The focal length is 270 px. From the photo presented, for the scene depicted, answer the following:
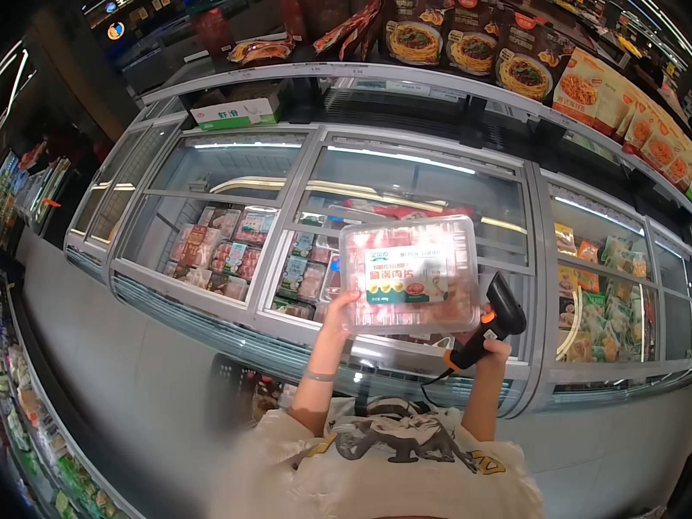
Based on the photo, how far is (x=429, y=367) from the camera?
777 mm

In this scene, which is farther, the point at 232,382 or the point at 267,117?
the point at 232,382

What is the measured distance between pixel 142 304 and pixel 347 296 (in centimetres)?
94.7

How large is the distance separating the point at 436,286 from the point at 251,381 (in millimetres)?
1163

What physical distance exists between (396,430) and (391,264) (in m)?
0.24

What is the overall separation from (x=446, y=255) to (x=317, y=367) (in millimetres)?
280

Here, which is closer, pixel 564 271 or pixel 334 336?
pixel 334 336

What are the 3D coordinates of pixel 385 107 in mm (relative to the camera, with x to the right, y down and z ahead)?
(138, -546, 836)

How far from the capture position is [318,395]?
41.4 cm

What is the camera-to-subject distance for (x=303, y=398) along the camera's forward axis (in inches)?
16.02

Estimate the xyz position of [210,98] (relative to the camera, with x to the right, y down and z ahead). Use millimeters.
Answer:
(-567, -661, 842)

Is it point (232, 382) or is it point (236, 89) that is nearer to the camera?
point (236, 89)

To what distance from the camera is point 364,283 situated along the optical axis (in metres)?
0.41

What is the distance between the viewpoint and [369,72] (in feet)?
1.91

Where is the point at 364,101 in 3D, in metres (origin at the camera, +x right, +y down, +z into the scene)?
(0.063, -0.584, 0.859)

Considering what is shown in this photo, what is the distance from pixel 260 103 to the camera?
2.568ft

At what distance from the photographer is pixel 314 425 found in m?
0.39

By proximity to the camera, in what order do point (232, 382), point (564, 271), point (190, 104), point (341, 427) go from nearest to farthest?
point (341, 427)
point (564, 271)
point (190, 104)
point (232, 382)

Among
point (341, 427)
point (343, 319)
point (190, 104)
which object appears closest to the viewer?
point (341, 427)

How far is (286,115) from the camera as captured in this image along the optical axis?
0.86 meters

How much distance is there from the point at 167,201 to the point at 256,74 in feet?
2.30

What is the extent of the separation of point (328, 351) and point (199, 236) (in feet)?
2.95

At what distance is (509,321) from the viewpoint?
0.32 metres
